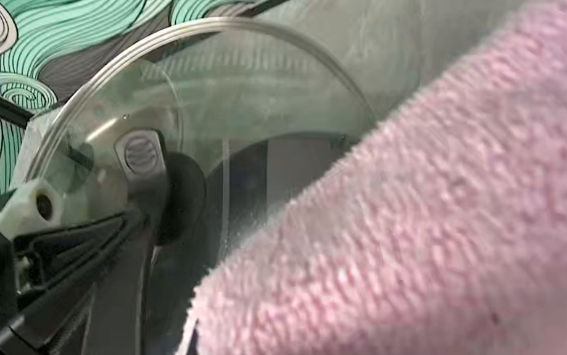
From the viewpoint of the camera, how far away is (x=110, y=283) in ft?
0.71

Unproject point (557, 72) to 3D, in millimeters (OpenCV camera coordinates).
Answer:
(41, -16, 68)

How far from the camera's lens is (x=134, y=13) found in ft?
2.07

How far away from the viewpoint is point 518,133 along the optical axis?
2.70 inches

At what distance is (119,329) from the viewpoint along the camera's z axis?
0.660ft

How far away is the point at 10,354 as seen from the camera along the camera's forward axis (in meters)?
0.19

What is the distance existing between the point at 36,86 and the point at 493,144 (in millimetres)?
920

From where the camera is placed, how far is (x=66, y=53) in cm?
70.9

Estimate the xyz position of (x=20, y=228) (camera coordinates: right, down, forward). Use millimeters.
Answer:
(-172, 32, 259)

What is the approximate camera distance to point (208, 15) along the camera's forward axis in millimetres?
644

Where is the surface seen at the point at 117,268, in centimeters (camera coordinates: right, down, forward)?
(-8.9, 4.5, 22.2)

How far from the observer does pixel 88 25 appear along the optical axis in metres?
0.65

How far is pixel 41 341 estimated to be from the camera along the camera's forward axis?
20.0cm
